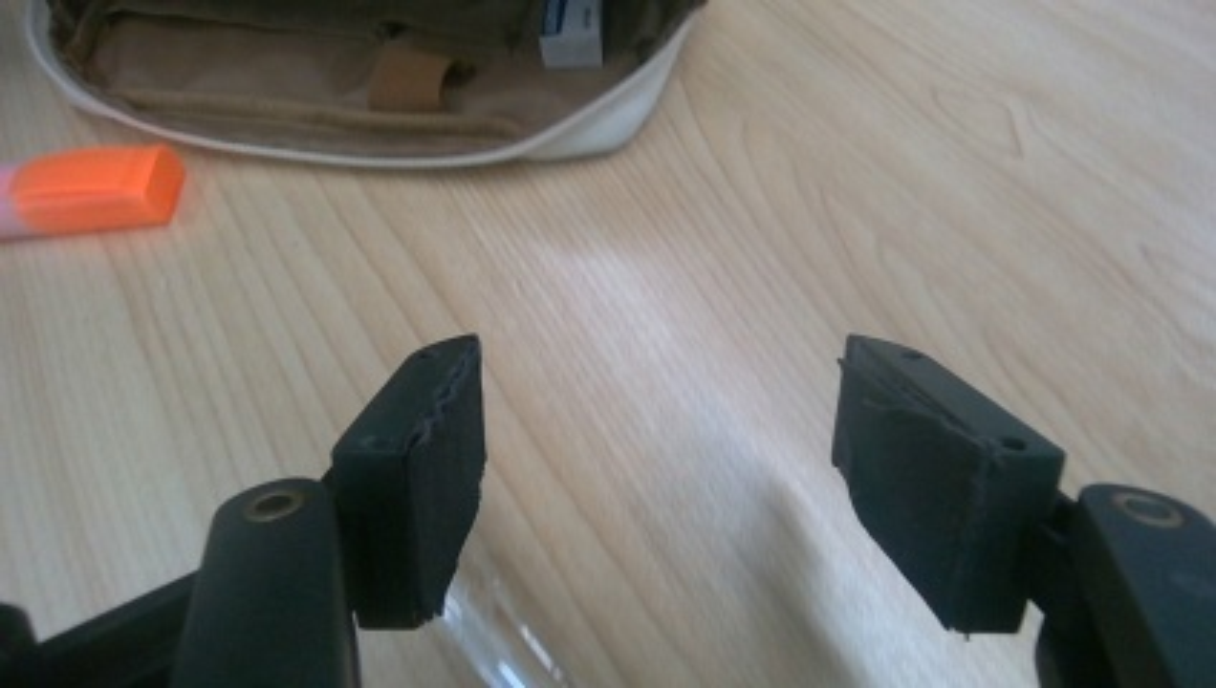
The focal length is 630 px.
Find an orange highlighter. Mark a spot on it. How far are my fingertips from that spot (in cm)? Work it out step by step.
Where the fingertips would meet: at (656, 379), depth ≈ 11.2 cm
Orange highlighter: at (90, 190), depth ≈ 18.0 cm
Ahead = object depth - fingertip depth = 18.0 - 11.2 = 6.8 cm
Right of the fingertips ≈ -15.9 cm
Down from the fingertips ≈ -5.1 cm
Straight-line distance = √(ahead² + right² + down²) = √(6.8² + (-15.9)² + (-5.1)²) = 18.0 cm
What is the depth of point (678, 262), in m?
0.164
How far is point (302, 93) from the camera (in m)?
0.195
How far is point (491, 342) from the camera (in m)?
0.159
